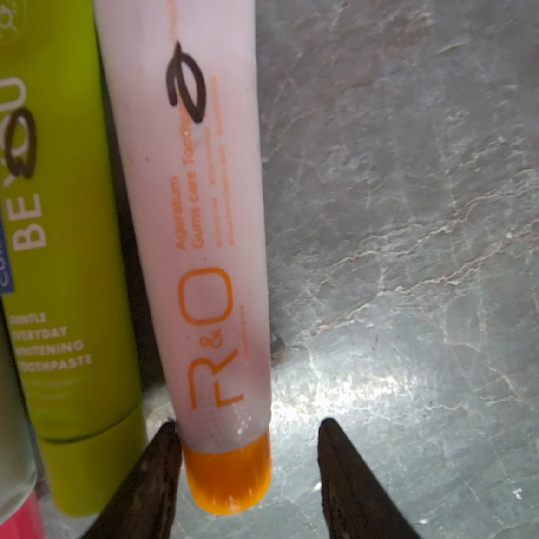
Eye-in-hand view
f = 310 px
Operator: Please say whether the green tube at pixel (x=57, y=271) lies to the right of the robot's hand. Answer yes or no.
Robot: no
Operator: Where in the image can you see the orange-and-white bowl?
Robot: I don't see any orange-and-white bowl in this image.
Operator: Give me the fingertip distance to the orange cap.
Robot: My estimate: 1.2 cm.
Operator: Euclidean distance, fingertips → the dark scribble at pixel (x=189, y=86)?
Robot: Something like 9.3 cm.
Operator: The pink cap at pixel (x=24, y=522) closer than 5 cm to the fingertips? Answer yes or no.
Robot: no
